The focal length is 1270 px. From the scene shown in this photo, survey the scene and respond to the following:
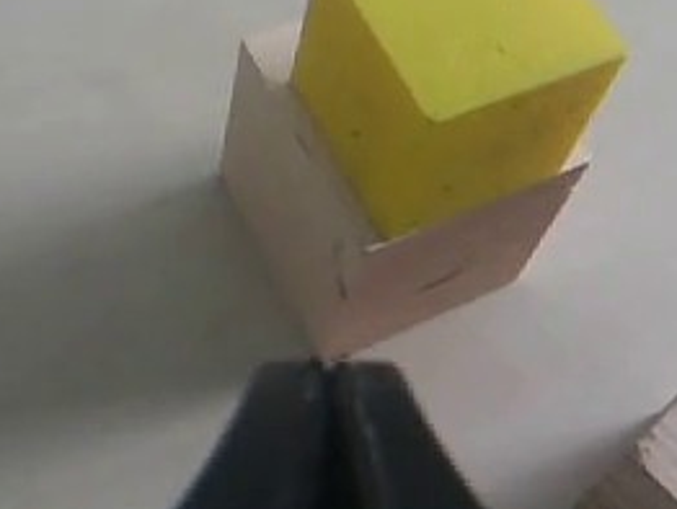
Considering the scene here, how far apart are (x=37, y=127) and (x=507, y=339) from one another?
7.05 inches

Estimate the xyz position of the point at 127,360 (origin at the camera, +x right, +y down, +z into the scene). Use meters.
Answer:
(-0.067, 0.033, 0.411)

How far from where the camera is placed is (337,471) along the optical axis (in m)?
0.10

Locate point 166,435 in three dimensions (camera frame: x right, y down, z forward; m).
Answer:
(-0.053, 0.055, 0.402)

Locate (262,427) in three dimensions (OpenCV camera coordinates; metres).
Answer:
(-0.006, 0.014, 0.102)

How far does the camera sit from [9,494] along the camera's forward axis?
0.39 metres

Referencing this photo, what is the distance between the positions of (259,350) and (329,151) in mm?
87

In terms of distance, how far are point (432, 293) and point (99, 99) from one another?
142mm

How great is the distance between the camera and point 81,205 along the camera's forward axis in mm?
434

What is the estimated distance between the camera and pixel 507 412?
1.387ft

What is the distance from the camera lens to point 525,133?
33.3 cm

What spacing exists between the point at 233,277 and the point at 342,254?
7.3 centimetres

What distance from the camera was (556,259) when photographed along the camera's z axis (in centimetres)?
45.3

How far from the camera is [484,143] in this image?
0.33 meters

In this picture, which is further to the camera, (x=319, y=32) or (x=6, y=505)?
(x=6, y=505)

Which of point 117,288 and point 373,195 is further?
point 117,288

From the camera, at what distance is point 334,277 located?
377 mm

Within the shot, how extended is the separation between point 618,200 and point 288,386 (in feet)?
1.23

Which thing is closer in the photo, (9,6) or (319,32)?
(319,32)

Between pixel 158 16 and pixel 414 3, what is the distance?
0.599 feet

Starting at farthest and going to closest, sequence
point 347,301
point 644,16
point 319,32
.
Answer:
point 644,16 → point 347,301 → point 319,32

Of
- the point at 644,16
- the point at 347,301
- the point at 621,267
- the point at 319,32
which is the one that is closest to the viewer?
the point at 319,32

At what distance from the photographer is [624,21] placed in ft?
1.67
